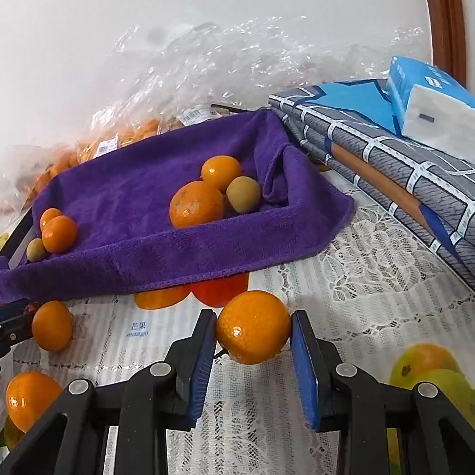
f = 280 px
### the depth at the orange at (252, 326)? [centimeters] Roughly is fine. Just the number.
10

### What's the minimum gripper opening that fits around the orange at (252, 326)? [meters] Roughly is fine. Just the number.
0.03

